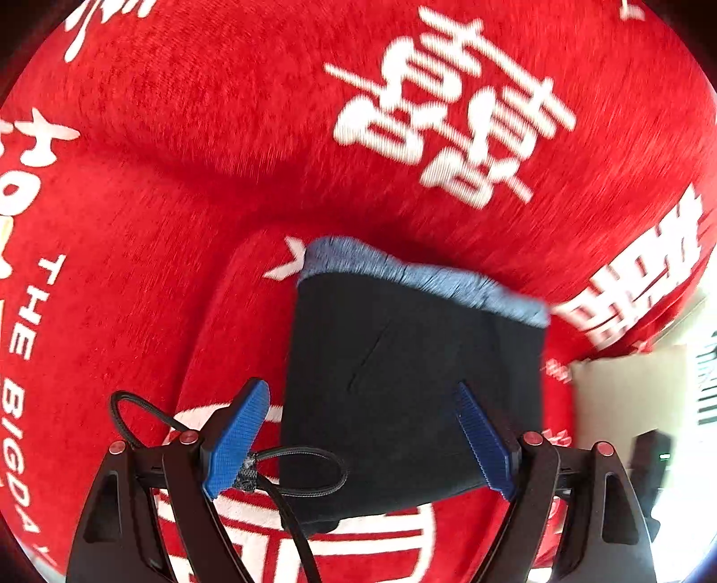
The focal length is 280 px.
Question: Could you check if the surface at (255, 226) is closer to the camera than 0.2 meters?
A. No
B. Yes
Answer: A.

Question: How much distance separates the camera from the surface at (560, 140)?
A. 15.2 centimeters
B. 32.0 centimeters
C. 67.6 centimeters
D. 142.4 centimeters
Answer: A.

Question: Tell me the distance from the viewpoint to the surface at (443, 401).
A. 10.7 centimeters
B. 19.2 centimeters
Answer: B.

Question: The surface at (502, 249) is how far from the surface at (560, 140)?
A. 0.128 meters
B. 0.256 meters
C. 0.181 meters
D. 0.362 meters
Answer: A.

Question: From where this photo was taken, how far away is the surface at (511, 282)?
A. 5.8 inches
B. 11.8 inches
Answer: B.

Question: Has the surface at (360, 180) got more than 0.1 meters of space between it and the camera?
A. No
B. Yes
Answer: B.

